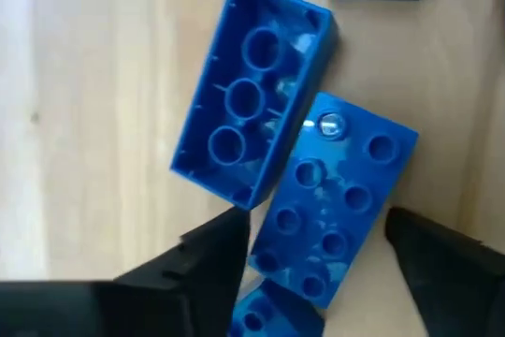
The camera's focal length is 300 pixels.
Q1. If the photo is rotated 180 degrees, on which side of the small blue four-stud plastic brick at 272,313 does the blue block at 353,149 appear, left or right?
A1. left

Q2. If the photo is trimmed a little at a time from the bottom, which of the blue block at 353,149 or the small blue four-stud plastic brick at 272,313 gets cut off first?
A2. the small blue four-stud plastic brick

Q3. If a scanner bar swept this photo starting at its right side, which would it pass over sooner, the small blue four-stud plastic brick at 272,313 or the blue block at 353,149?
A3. the blue block

